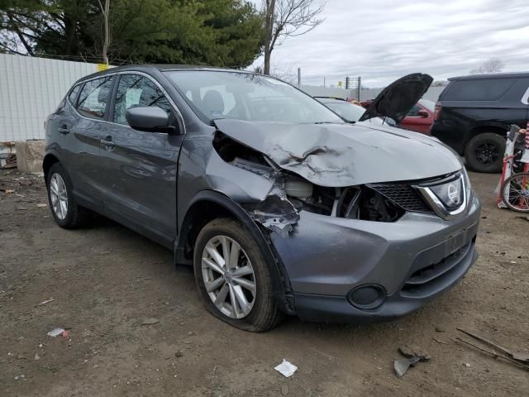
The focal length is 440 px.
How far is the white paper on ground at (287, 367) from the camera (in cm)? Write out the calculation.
Edges: (278, 364), (293, 374)
Real size ≈ 10.4 cm
Size in pixels = √((293 - 278)² + (374 - 364)²) = 18 px
Depth = focal length × real size / size in pixels = 440 × 10.4 / 18 = 254.2 cm
